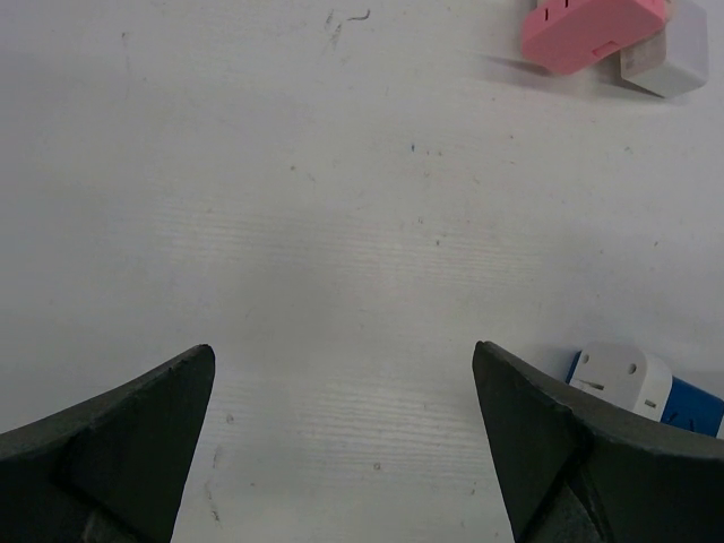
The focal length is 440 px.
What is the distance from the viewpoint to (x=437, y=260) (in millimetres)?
280

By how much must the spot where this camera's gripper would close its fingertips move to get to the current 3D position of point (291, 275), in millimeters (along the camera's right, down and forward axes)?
(-38, -24, 116)

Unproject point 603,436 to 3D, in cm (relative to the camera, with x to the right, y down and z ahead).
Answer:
(3.9, 2.7, 7.3)

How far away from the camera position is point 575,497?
0.260 ft

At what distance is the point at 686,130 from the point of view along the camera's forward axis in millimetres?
319

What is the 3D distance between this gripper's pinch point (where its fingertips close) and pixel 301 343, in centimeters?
12.1

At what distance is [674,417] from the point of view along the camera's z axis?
23.3 centimetres

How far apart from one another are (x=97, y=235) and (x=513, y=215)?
25.3 cm

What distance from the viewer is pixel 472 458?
278 millimetres

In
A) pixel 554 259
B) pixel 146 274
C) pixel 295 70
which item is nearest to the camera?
pixel 146 274

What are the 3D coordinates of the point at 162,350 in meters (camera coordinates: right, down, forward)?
(-0.118, 0.043, 0.249)

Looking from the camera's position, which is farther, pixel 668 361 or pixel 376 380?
pixel 668 361

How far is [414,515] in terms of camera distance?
27.0cm

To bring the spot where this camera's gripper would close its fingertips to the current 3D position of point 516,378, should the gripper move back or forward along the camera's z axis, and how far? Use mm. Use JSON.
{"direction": "back", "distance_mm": 39}

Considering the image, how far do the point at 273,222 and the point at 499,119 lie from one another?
164 millimetres

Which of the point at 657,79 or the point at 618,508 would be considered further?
the point at 657,79

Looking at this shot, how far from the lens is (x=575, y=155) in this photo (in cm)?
30.2

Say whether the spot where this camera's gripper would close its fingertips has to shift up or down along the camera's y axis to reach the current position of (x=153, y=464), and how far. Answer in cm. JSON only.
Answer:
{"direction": "down", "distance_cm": 2.1}

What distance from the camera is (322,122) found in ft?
0.893

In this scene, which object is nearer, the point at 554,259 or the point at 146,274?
the point at 146,274

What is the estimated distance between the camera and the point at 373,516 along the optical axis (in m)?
0.266

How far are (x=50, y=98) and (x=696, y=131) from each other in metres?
0.427

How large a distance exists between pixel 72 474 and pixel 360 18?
0.288m

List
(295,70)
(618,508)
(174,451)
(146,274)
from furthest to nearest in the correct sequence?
(295,70)
(146,274)
(174,451)
(618,508)

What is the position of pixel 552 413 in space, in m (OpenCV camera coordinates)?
(0.037, 0.028, 0.088)

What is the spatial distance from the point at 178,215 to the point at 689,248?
0.347 metres

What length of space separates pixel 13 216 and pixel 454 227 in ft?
0.835
